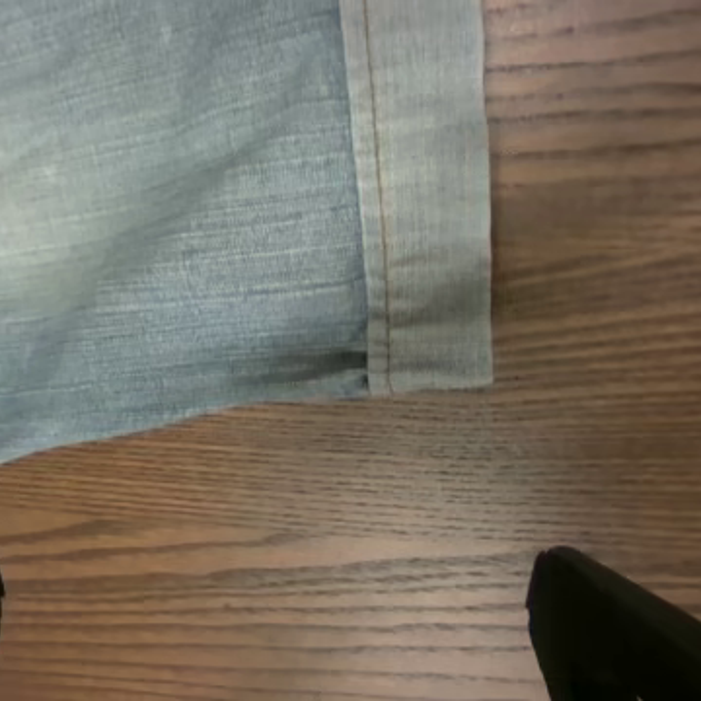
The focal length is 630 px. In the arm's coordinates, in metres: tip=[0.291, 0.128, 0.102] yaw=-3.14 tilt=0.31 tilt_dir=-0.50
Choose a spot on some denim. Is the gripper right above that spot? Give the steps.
Denim: at (6, 213)
Spot straight below the gripper: (361, 364)
Error right in the picture ≈ -0.127 m
Error up in the picture ≈ 0.043 m
Picture right, in the arm's axes = (cos(yaw), sin(yaw)) = (cos(-3.14), sin(-3.14)) = (-1.000, -0.002)
Picture up, in the arm's axes = (-sin(yaw), cos(yaw)) = (0.002, -1.000)
Move = error right × picture right + error up × picture up = -0.127 × (-1.000, -0.002) + 0.043 × (0.002, -1.000) = (0.127, -0.043) m
Goal = tip + move = (0.291, 0.128) + (0.127, -0.043) = (0.418, 0.085) m
Distance to move = √(0.127² + (-0.043)²) = 0.134 m
Lined up (within 0.02 m)? 0.134 ≥ 0.02, so no
